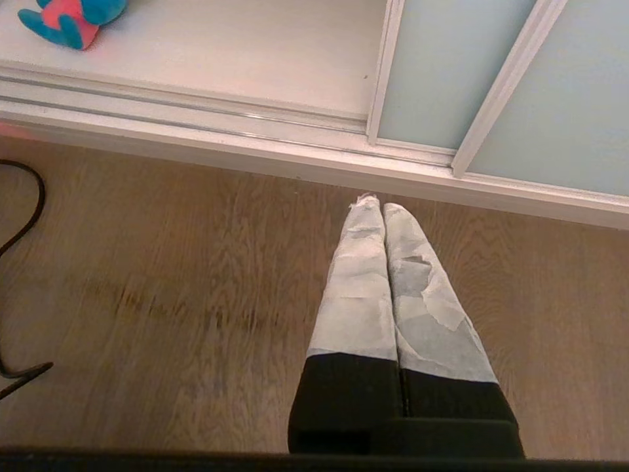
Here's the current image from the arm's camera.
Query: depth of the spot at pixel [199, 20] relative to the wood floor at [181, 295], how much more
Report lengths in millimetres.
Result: 104 mm
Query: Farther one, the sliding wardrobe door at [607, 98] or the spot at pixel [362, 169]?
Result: the spot at pixel [362, 169]
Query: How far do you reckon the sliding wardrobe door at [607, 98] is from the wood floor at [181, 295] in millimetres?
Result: 656 mm
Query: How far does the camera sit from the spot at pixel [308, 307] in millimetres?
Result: 674 mm
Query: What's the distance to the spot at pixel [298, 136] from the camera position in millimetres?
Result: 715 mm
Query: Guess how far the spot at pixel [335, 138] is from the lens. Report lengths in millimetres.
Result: 714 mm
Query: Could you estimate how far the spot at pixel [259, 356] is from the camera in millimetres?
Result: 649 mm
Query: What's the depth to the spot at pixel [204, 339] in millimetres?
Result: 659 mm
